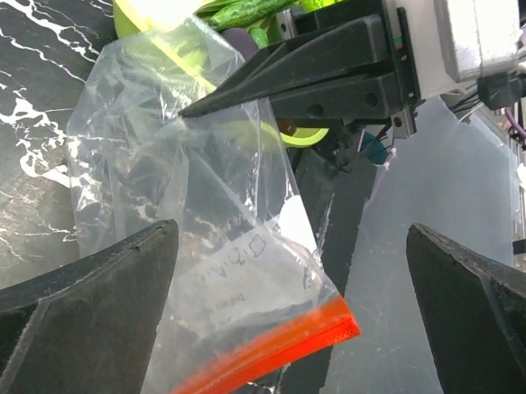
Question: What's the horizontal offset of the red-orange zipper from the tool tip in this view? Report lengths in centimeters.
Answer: 0.8 cm to the right

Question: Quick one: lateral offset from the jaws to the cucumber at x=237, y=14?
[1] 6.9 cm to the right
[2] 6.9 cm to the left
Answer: 2

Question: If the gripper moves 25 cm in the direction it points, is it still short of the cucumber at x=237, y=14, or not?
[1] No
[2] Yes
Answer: 2

